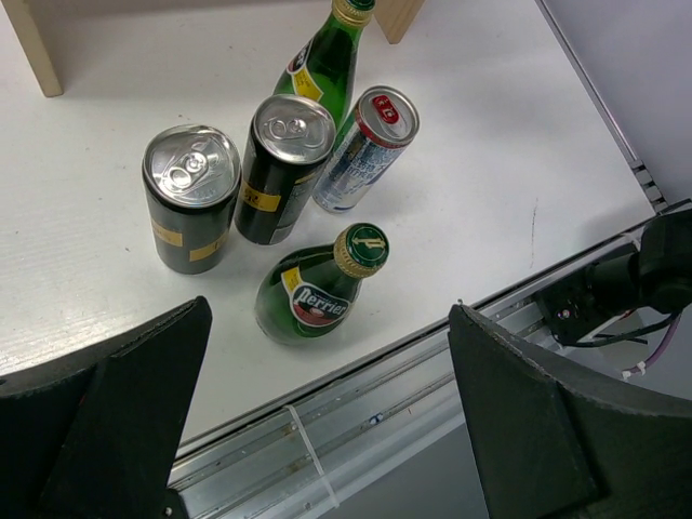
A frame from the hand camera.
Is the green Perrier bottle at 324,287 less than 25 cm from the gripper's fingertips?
yes
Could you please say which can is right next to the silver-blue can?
A black can with a yellow band
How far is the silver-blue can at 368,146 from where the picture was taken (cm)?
Looks like 32.8 cm.
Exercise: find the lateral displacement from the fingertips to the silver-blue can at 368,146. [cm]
Something like 2.2 cm to the right.
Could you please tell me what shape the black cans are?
The black cans are cylindrical.
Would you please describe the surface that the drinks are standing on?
They are standing on a flat white surface.
